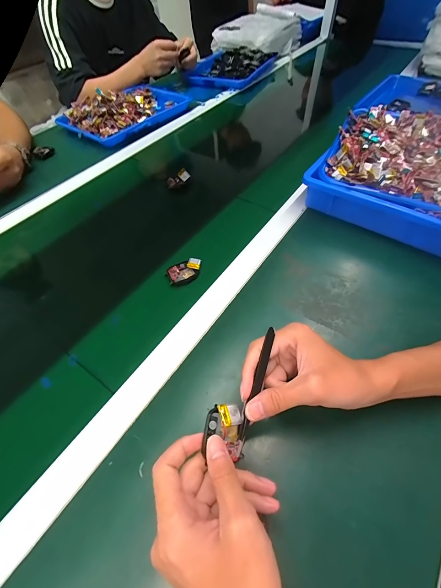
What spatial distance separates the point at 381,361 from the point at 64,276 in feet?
3.848

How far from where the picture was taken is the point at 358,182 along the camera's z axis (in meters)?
0.449

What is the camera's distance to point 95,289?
1.203m

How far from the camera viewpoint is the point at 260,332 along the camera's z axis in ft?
1.197

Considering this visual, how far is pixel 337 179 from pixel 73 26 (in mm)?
988

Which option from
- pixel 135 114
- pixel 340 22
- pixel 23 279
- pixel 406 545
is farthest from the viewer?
pixel 340 22

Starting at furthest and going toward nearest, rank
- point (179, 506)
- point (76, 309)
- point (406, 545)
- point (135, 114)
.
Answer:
1. point (76, 309)
2. point (135, 114)
3. point (406, 545)
4. point (179, 506)

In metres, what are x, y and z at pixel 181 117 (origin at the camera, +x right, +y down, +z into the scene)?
(-0.111, -0.506, 0.781)

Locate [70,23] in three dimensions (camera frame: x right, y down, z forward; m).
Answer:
(-0.456, -0.823, 0.829)

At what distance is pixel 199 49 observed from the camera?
153.8cm

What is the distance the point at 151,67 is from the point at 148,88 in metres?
0.053

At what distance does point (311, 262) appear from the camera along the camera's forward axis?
1.470ft

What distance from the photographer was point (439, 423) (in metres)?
0.287

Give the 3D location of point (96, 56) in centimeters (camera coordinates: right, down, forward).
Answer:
(-43.2, -82.7, 95.0)

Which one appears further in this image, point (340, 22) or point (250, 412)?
point (340, 22)

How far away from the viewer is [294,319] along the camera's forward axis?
1.237 ft

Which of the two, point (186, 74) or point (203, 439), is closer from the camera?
point (203, 439)

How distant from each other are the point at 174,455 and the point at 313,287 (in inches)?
11.56

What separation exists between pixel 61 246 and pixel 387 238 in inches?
43.48

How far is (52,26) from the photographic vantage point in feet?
2.642

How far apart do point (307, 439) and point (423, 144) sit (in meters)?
0.526

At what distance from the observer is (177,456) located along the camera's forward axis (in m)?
0.225

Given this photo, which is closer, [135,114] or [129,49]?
[135,114]
